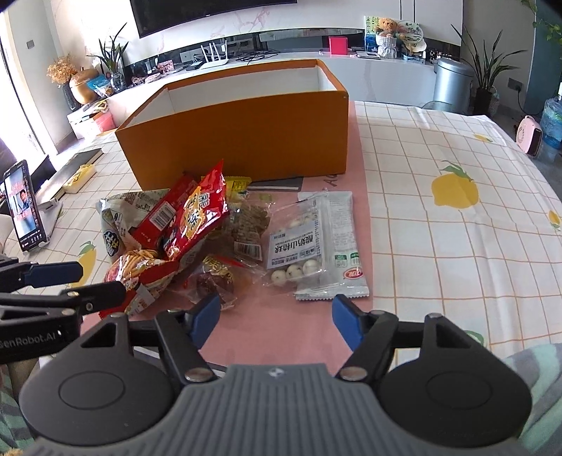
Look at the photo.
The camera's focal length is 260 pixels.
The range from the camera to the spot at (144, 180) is 32.9 centimetres.
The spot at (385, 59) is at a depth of 127.6 centimetres.
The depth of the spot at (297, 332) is 20.5 centimetres.
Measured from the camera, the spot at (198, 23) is 134.4 centimetres away.
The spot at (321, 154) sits 31.0 centimetres from the camera.
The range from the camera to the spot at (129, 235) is 24.3 centimetres.
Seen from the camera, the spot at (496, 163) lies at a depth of 32.8 centimetres.
